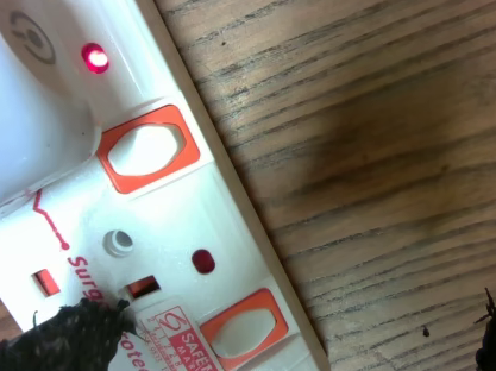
Operator: If I want the fingers aimed exactly at the glowing red light near (94, 54), how do I shift them without going forward?
Robot: left by 4.7 centimeters and up by 6.1 centimeters
